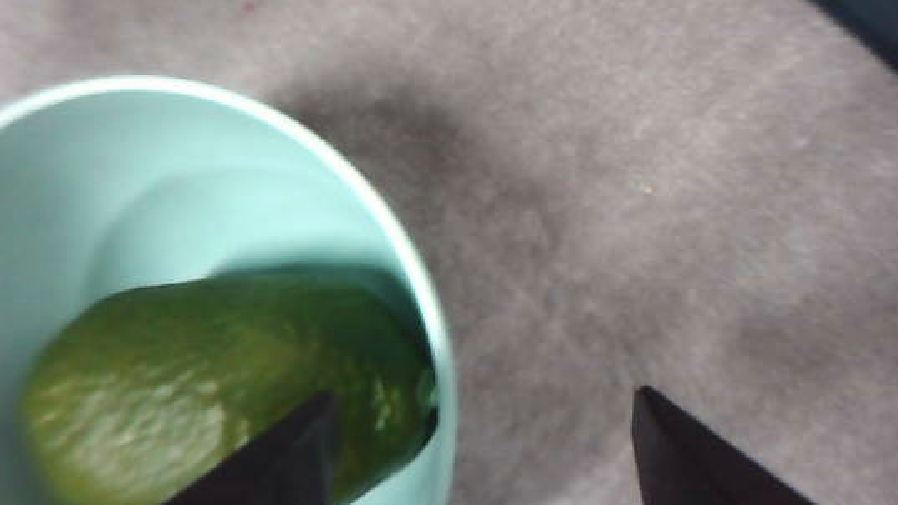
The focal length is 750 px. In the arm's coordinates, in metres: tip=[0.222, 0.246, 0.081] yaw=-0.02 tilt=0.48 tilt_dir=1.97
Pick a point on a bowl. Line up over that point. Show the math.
Bowl: pixel (112, 184)
Where the gripper would land: (532, 375)
Offset right in the picture ≈ -0.090 m
Offset up in the picture ≈ 0.042 m
Picture right, in the arm's axes = (cos(yaw), sin(yaw)) = (cos(-0.02), sin(-0.02)) = (1.000, -0.020)
Picture up, in the arm's axes = (-sin(yaw), cos(yaw)) = (0.020, 1.000)
Move = offset right × picture right + offset up × picture up = -0.090 × (1.000, -0.020) + 0.042 × (0.020, 1.000) = (-0.089, 0.044) m
Target = tip + move = (0.222, 0.246) + (-0.089, 0.044) = (0.133, 0.290) m
Length of the move = √((-0.089)² + 0.044²) = 0.099 m
Lined up before moving (within 0.02 m)? 0.099 ≥ 0.02, so no
